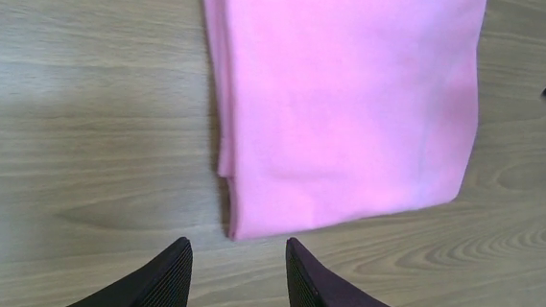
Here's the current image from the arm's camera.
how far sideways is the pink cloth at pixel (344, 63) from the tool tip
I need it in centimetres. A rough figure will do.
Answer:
Right 7 cm
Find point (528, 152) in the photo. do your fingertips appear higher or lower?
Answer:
Lower
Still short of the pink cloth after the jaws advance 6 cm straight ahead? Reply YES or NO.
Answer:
YES
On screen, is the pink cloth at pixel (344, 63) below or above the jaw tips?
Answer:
Above
